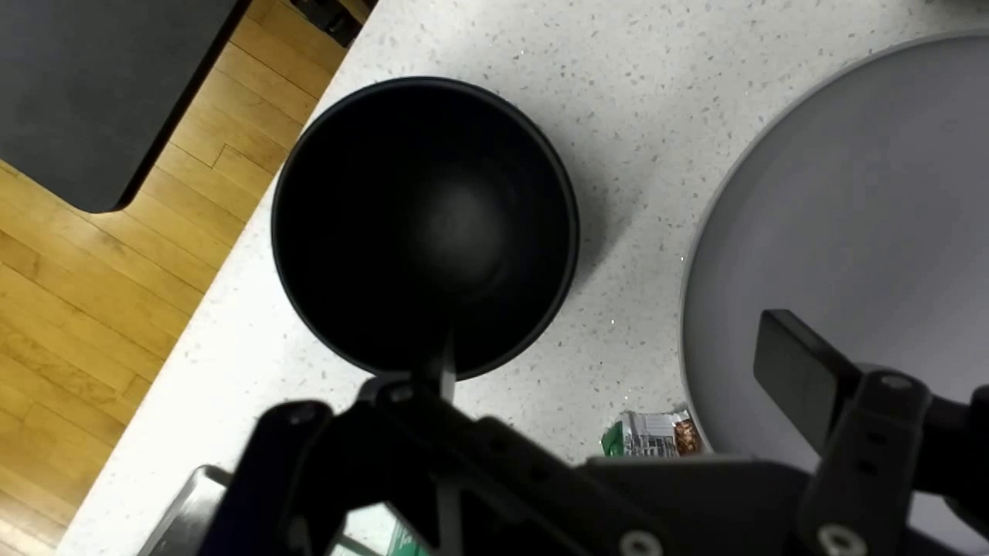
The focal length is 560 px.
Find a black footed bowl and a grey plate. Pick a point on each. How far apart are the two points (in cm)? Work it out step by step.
Black footed bowl: pixel (456, 223), depth ≈ 27.6 cm
Grey plate: pixel (742, 231), depth ≈ 27.8 cm
Difference across the image ≈ 14.1 cm
Depth difference = 27.8 − 27.6 = 0.2 cm
Straight-line distance = √(difference across the image² + depth difference²) = √(14.1² + 0.2²) = 14.1 cm
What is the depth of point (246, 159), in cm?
114.1
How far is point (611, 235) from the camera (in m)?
0.284
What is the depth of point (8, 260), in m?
1.179
